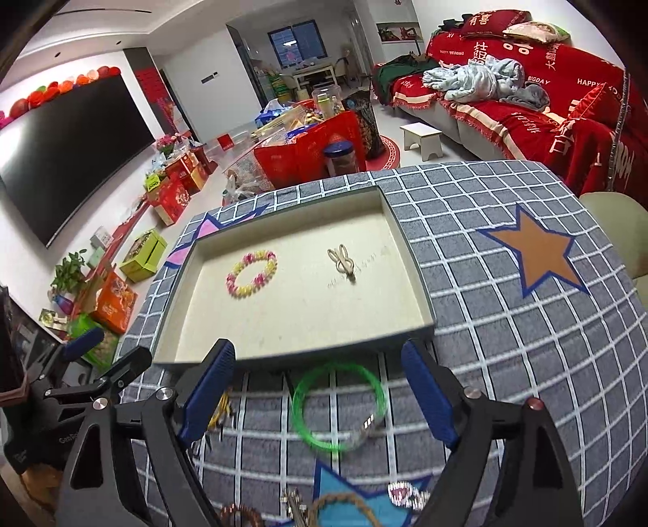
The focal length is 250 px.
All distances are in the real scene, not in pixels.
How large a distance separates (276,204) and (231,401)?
1.065 feet

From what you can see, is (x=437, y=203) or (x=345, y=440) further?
(x=437, y=203)

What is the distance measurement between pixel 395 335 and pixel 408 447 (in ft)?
0.293

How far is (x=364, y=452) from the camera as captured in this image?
15.2 centimetres

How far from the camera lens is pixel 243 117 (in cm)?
378.4

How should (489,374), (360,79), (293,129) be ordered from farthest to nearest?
(360,79), (293,129), (489,374)

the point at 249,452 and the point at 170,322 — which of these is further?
the point at 170,322

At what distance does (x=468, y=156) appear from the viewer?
1.285 meters

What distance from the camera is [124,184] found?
1.799 metres

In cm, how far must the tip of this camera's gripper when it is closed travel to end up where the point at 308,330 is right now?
10.7

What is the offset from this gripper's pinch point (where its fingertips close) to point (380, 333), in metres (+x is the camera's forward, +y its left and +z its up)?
(0.084, -0.055, -0.013)

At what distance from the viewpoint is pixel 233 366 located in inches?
4.27

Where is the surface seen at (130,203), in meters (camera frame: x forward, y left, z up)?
(1.884, 1.850, 0.727)

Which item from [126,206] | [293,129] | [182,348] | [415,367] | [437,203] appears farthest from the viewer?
[126,206]

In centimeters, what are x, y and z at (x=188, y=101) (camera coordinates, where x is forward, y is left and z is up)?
(329.1, 237.3, 323.5)

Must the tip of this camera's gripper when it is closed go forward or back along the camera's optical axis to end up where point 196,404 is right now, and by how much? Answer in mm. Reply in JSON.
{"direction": "back", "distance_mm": 59}

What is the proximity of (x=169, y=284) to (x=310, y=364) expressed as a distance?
29.9cm

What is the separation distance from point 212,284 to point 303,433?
0.770 ft

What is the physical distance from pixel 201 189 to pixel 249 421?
8.663ft

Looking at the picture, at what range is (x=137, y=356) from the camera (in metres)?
0.136

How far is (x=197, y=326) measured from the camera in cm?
28.4

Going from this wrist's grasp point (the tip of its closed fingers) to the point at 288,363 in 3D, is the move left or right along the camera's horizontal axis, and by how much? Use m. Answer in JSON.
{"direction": "left", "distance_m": 0.025}

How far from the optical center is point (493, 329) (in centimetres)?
17.9

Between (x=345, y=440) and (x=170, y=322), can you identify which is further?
(x=170, y=322)

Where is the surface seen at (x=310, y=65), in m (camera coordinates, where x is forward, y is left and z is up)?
(4.147, 0.163, 4.819)

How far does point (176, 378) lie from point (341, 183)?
38.0 cm

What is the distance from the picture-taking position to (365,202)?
12.63 inches
